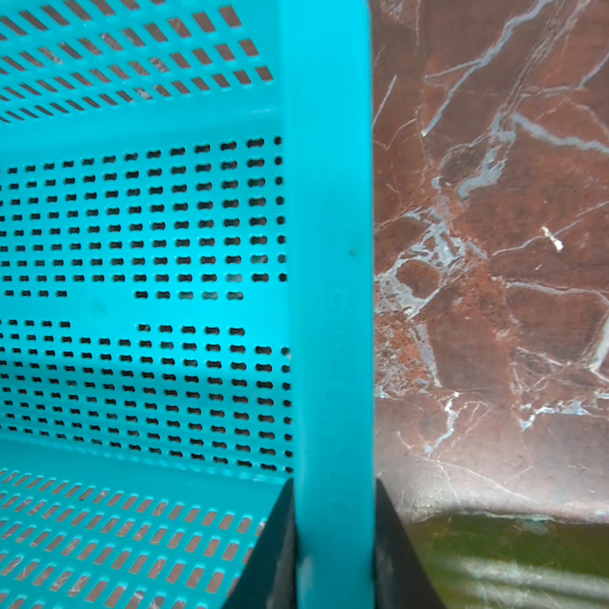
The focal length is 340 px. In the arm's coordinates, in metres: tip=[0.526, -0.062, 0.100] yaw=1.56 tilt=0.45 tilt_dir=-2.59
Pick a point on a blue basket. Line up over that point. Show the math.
Blue basket: pixel (101, 261)
Spot straight below the gripper: (332, 501)
Gap right in the picture ≈ -0.167 m
Gap up in the picture ≈ 0.065 m
Picture right, in the arm's axes = (cos(yaw), sin(yaw)) = (cos(1.56), sin(1.56)) = (0.011, 1.000)
Picture up, in the arm's axes = (-sin(yaw), cos(yaw)) = (-1.000, 0.011)
Move = gap right × picture right + gap up × picture up = -0.167 × (0.011, 1.000) + 0.065 × (-1.000, 0.011) = (-0.067, -0.166) m
Goal = tip + move = (0.526, -0.062) + (-0.067, -0.166) = (0.459, -0.228) m
Length of the move = √((-0.067)² + (-0.166)²) = 0.179 m
Lined up before moving (within 0.02 m)? 0.179 ≥ 0.02, so no
